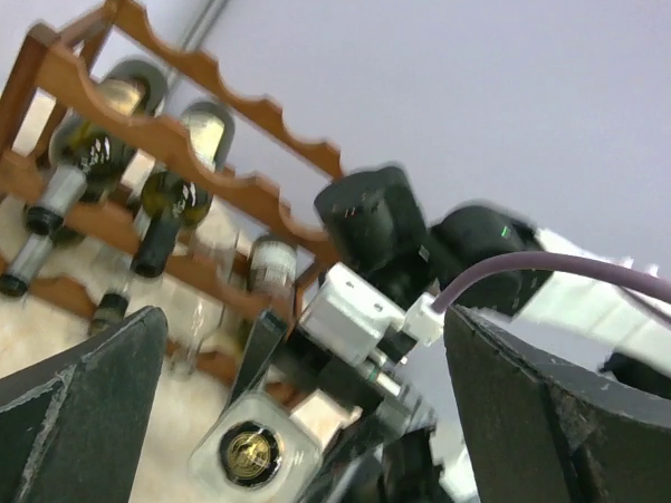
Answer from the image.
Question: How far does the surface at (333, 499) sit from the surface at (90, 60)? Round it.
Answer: 59 cm

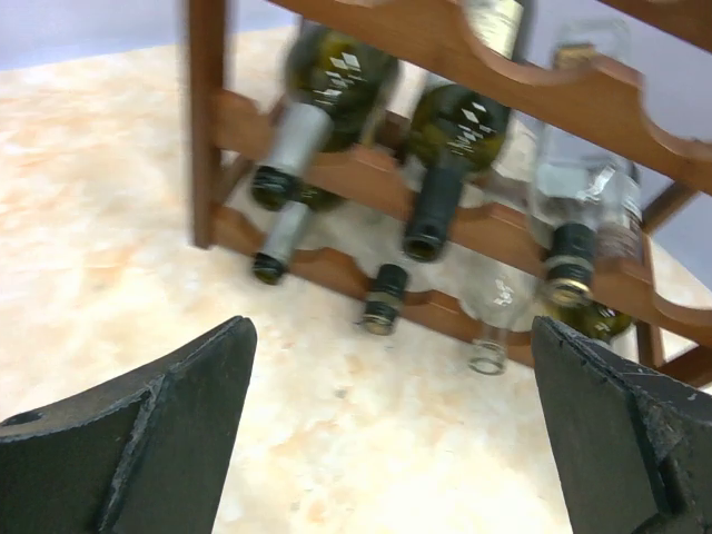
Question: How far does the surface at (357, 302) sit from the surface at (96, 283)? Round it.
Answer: 21 cm

